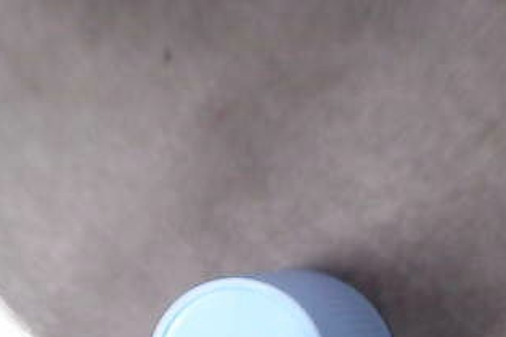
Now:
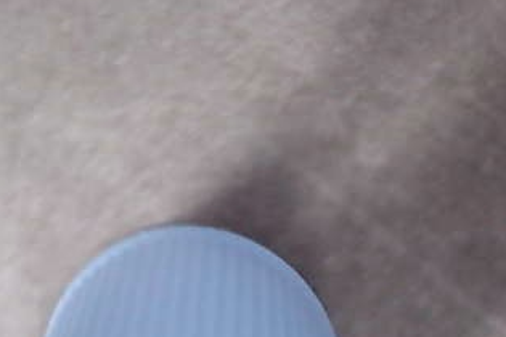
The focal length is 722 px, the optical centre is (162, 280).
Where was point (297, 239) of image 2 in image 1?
[364, 281]
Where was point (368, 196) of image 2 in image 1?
[408, 257]
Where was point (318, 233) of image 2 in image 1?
[377, 278]
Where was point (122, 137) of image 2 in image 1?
[266, 217]
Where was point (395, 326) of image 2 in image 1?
out of view
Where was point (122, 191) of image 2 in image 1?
[262, 248]
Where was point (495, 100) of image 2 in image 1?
[485, 205]
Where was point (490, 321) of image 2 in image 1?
out of view
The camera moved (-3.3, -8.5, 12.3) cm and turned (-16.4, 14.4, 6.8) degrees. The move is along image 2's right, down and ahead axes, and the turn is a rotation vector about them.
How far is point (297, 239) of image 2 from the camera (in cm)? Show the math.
Same point in image 1: (364, 281)
Lens distortion: small
Without the rotation = (364, 281) rotated by (16.4, -14.4, -6.8) degrees = (168, 58)
Parallax in y = 58 - 239 = -181 px
Pixels from centre = 58 - 280 = -222 px
Depth = (focal length × move down - pixels from centre × move ahead) / parallax = (722 × (-8.5) - (-222) × 12.3) / (-181) = (-6137 - (-2730.6)) / (-181) = -3406.4 / (-181) = 18.8 cm
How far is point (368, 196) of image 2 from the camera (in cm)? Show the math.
Same point in image 1: (408, 257)
Lens distortion: small
Without the rotation = (408, 257) rotated by (16.4, -14.4, -6.8) degrees = (208, 30)
Parallax in y = 30 - 196 = -166 px
Pixels from centre = 30 - 280 = -250 px
Depth = (focal length × move down - pixels from centre × move ahead) / parallax = (722 × (-8.5) - (-250) × 12.3) / (-166) = (-6137 - (-3075)) / (-166) = -3062 / (-166) = 18.4 cm
